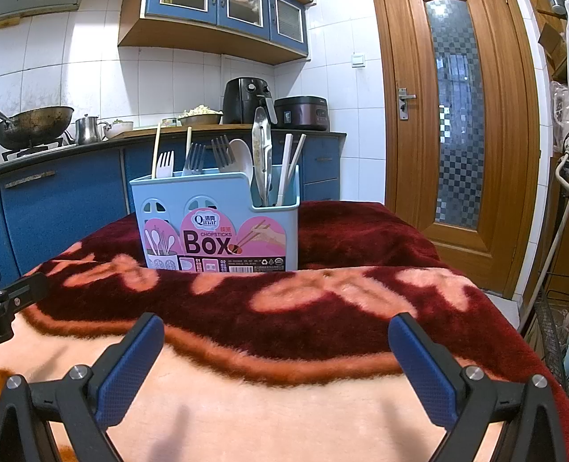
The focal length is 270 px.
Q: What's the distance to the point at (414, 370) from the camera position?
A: approximately 0.080 m
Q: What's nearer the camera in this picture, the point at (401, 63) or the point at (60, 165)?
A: the point at (60, 165)
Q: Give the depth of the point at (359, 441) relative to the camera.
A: approximately 0.097 m
